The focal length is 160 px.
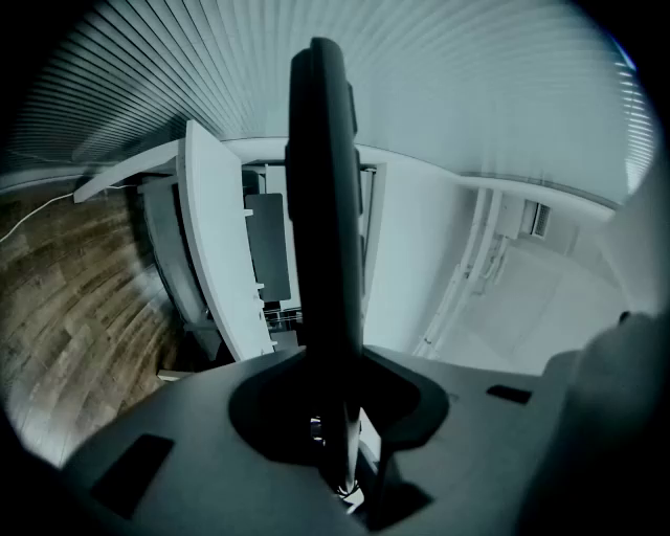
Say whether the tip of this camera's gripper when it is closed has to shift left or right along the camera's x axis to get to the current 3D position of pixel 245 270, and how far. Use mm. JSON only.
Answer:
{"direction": "left", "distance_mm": 556}

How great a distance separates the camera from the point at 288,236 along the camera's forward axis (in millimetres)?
1218

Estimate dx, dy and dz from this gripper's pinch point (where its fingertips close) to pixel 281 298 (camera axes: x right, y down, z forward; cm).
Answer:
(-44.1, 20.0, 112.3)

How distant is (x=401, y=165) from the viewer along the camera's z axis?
1.042m

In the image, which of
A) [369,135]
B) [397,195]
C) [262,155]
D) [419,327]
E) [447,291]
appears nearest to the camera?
[369,135]

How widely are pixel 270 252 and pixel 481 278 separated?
209.0 centimetres

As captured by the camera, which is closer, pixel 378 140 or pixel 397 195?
pixel 378 140

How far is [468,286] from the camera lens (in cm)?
142.7

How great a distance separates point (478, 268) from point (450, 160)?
116.1cm

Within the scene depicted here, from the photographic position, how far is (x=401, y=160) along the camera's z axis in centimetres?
90.7

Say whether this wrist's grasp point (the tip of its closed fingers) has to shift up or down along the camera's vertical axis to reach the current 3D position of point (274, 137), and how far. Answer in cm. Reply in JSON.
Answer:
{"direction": "up", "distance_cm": 68.2}

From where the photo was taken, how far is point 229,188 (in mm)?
654

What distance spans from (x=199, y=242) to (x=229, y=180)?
0.439m

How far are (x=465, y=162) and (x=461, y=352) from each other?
2518 millimetres

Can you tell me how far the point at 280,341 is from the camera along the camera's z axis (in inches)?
56.47

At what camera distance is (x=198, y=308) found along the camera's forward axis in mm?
1210

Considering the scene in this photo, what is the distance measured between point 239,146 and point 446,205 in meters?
1.779

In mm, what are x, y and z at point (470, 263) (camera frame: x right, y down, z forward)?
(1476, -48, 1406)

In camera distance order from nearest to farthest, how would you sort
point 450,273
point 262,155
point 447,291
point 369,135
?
point 369,135 < point 262,155 < point 447,291 < point 450,273

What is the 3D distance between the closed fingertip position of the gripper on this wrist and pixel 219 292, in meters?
0.593

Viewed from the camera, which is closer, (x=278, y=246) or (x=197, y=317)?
(x=278, y=246)

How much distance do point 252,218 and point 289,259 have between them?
1.556ft

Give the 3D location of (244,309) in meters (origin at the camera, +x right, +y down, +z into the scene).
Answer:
(-0.500, 0.232, 0.794)

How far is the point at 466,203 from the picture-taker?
141.6 cm

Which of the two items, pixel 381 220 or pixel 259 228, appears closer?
pixel 259 228

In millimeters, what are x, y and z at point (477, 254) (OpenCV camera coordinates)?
(1466, -131, 1289)

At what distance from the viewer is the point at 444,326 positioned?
1.801 m
